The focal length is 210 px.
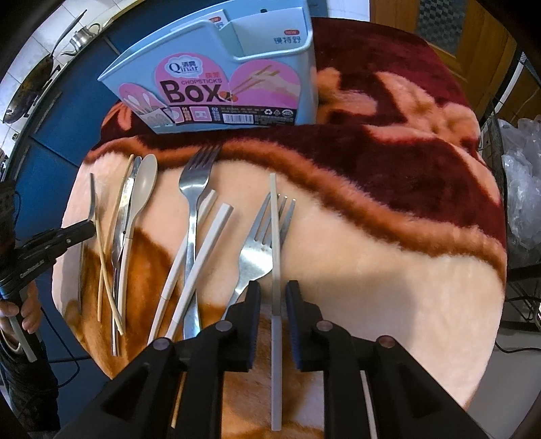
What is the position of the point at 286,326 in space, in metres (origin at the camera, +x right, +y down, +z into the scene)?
(0.009, 0.055, 0.117)

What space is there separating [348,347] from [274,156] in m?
0.132

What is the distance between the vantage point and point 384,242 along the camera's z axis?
0.377 feet

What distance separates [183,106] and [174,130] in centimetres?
4.7

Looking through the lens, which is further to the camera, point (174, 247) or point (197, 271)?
point (174, 247)

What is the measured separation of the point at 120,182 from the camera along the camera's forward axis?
187 millimetres

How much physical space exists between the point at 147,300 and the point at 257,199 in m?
0.121

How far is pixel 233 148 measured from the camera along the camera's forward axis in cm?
15.8

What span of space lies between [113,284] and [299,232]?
17.5 centimetres

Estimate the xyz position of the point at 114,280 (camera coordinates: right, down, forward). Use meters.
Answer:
(-0.148, 0.043, 0.151)

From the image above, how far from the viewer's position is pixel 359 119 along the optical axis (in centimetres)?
15.6

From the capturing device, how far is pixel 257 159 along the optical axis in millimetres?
149

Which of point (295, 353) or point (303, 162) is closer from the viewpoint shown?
point (295, 353)

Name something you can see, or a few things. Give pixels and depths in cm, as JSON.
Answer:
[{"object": "white chopstick", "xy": [276, 270], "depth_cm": 12.4}]

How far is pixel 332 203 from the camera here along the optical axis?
0.128 m

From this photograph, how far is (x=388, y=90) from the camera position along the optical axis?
142 mm

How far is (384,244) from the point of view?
4.52 inches

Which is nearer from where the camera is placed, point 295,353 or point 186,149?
point 295,353
